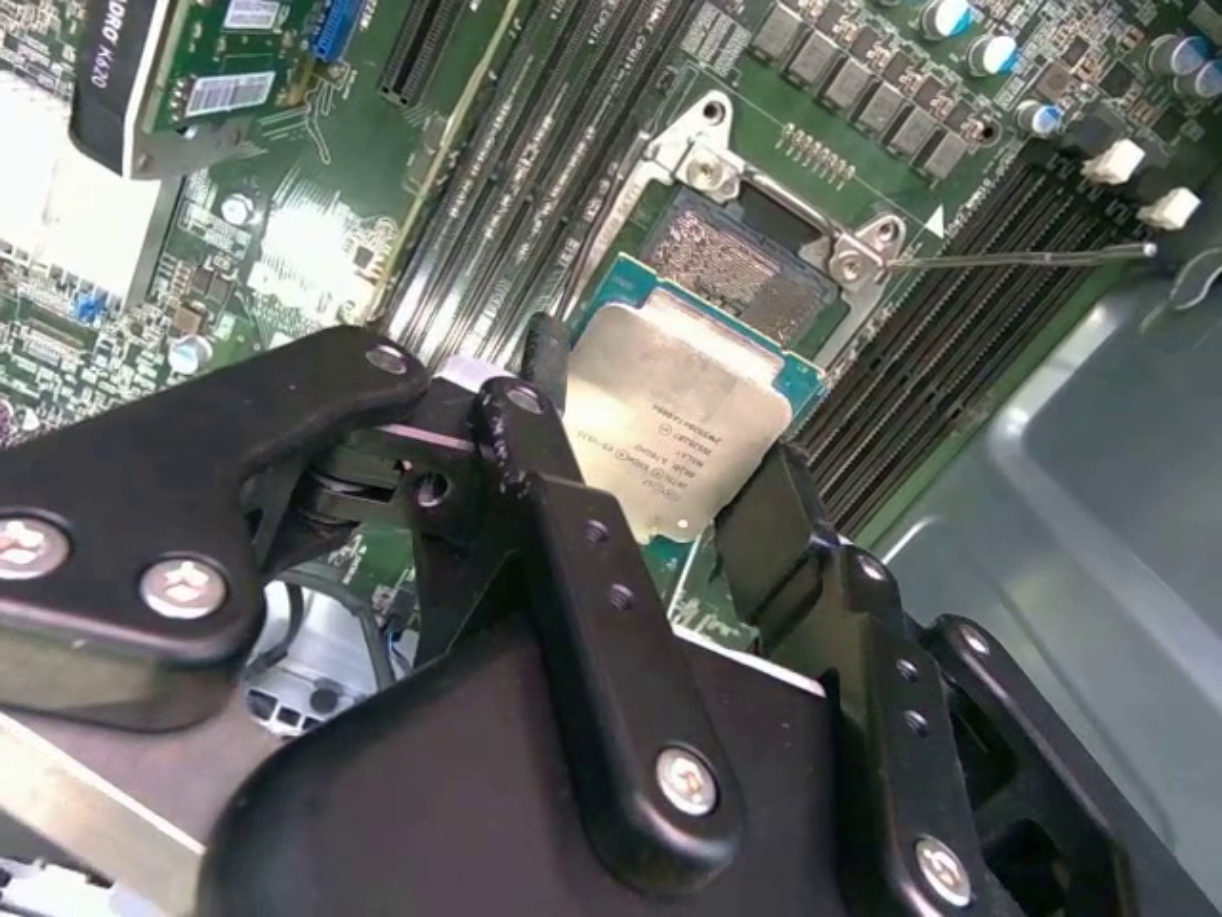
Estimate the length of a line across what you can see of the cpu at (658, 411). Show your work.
Actual span ≈ 4.1 cm
Opposite edges: (571, 359), (754, 469)
Apparent span = √((754 − 571)² + (469 − 359)²) = 214 px
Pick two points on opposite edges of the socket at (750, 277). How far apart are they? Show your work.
Actual span ≈ 5.3 cm
Opposite edges: (657, 222), (819, 319)
Apparent span = √((819 − 657)² + (319 − 222)²) = 189 px
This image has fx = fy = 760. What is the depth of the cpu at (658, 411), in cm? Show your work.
Depth = focal length × actual span / apparent span = 760 × 4.1 / 214 = 14.6 cm
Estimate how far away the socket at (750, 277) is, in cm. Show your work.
Depth = focal length × actual span / apparent span = 760 × 5.3 / 189 = 21.3 cm
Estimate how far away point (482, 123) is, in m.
0.187
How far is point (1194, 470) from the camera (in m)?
0.168
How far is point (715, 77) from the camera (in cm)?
18.4
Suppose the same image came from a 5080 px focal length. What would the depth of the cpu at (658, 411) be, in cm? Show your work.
Depth = focal length × actual span / apparent span = 5080 × 4.1 / 214 = 97.3 cm
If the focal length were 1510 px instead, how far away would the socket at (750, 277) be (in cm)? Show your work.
Depth = focal length × actual span / apparent span = 1510 × 5.3 / 189 = 42.3 cm
